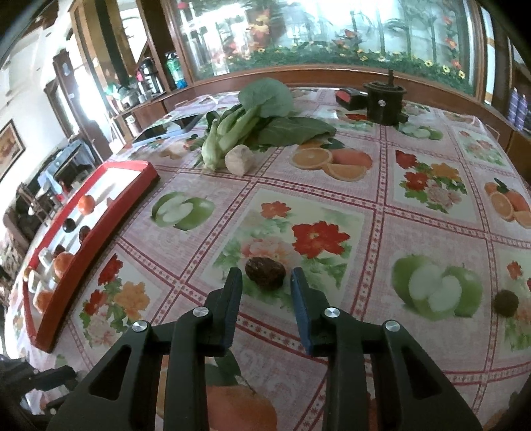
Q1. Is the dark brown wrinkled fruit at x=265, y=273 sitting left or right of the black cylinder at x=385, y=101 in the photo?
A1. Left

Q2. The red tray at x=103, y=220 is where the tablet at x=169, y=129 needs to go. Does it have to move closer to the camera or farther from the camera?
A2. Closer

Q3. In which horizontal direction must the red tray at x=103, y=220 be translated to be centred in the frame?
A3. Right

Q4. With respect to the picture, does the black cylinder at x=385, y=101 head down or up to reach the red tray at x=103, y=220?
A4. Down

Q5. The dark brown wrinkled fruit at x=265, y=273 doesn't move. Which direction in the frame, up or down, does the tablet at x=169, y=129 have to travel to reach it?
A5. Down

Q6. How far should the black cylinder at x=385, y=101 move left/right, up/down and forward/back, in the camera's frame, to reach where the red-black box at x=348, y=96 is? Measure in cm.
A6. Left: 3.1 cm, up: 3.9 cm, forward: 6.0 cm

